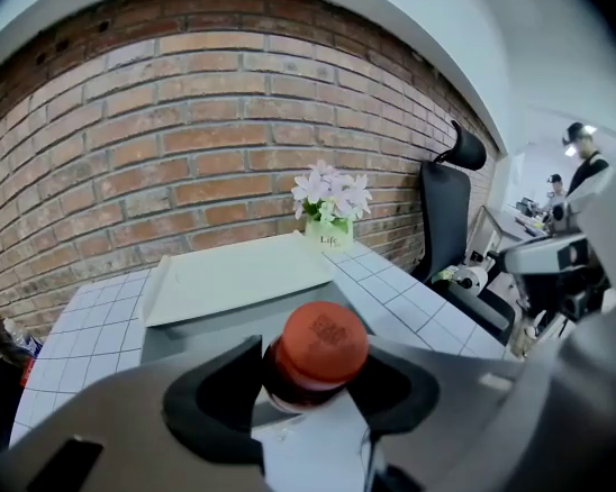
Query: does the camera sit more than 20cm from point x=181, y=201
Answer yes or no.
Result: Yes.
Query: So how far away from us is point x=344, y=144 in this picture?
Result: About 45.1cm.
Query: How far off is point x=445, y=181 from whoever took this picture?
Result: About 61.1cm.
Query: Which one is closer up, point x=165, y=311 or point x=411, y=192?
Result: Point x=165, y=311.
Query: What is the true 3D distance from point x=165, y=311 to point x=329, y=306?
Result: About 18.8cm.
